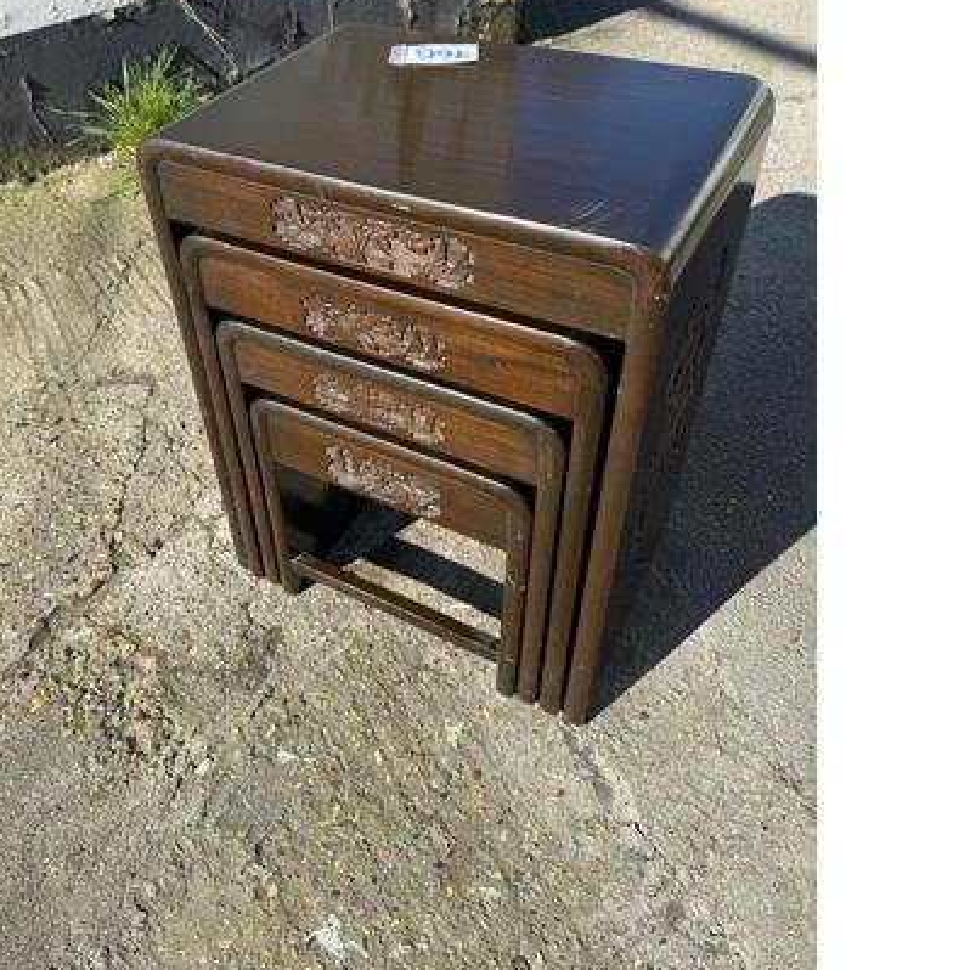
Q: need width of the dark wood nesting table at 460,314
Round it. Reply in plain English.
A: My estimate is 51 centimetres.
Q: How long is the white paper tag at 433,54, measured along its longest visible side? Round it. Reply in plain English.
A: Approximately 9 centimetres.
